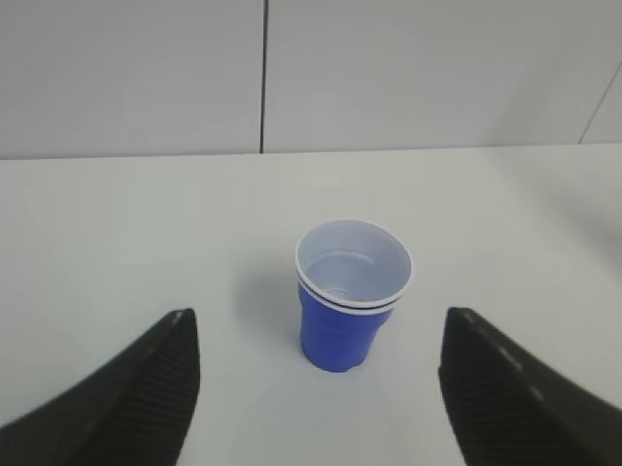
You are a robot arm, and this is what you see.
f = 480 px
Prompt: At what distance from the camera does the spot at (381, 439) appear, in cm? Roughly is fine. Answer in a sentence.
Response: The range from the camera to the spot at (381, 439) is 30 centimeters.

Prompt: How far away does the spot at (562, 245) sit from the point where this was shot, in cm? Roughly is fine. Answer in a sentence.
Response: Seen from the camera, the spot at (562, 245) lies at a depth of 46 centimeters.

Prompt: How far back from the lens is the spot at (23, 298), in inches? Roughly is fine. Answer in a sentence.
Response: The camera is separated from the spot at (23, 298) by 14 inches.

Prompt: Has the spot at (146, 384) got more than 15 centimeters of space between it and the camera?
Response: no

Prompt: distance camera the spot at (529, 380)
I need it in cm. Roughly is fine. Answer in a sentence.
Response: The spot at (529, 380) has a depth from the camera of 8 centimeters.

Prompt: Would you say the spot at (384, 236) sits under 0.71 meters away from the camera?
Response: yes

